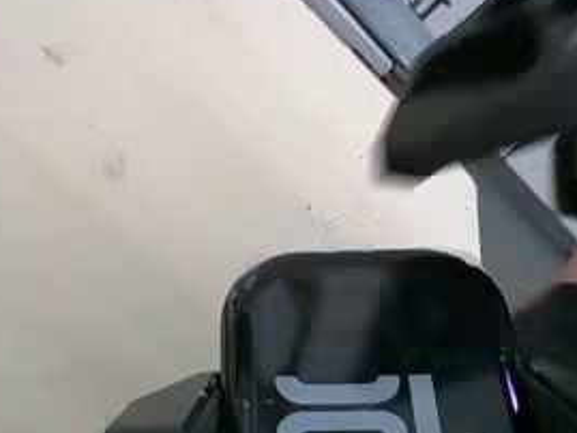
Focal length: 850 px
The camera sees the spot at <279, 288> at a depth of ten centimetres.
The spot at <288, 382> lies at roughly nine centimetres from the camera.
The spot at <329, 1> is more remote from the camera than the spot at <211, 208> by forty-three centimetres.
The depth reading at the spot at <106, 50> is thirty-nine centimetres.
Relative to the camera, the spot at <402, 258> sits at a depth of ten centimetres.
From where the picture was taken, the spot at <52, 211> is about twenty-nine centimetres away.
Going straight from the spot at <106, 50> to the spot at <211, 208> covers nine centimetres.
